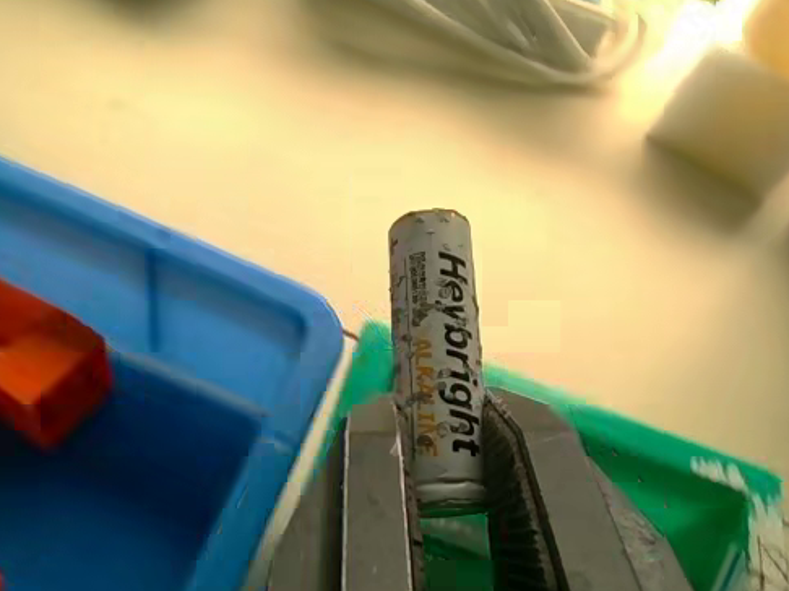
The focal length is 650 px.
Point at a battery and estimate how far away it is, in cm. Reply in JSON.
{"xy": [437, 346], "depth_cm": 10.3}
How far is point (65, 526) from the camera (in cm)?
18.9
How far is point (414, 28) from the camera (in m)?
0.348
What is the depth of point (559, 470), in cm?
7.0
